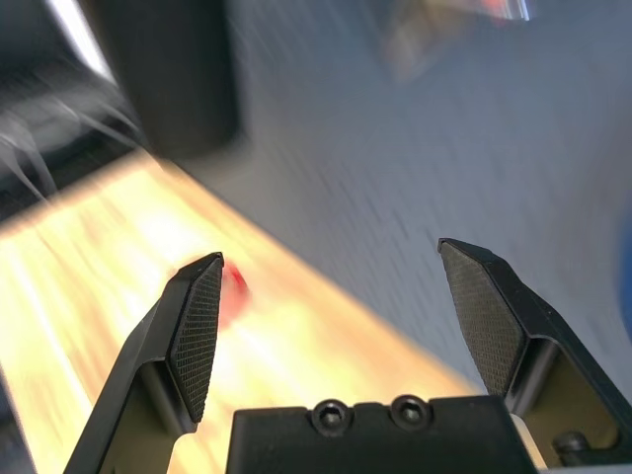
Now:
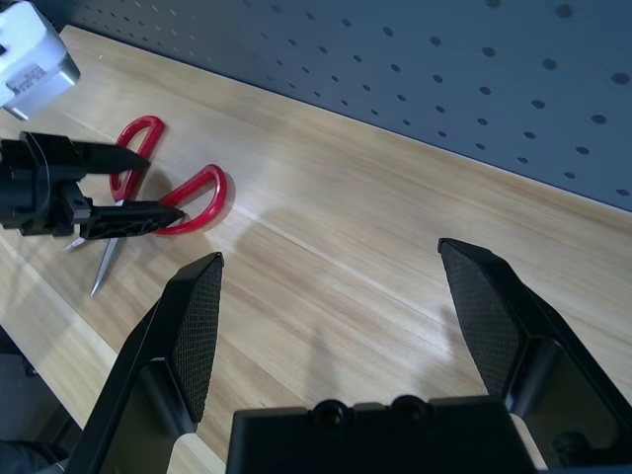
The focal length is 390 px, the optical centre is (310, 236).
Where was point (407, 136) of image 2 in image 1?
[370, 315]
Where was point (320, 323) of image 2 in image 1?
hidden
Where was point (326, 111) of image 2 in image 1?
[318, 277]
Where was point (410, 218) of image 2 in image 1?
[359, 377]
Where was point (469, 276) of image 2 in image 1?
on the gripper
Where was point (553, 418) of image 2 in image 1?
on the gripper
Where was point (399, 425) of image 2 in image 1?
on the gripper
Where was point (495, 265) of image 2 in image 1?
on the gripper
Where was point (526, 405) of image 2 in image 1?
on the gripper
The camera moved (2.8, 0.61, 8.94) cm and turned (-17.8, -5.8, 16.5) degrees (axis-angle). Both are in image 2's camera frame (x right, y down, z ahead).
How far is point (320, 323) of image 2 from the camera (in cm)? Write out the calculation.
Same point in image 1: hidden, so can't triangulate
Depth by eye ≈ 23.0 cm
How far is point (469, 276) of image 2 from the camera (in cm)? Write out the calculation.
Same point in image 1: it moves with the camera, so can't triangulate
Depth by eye ≈ 10.7 cm
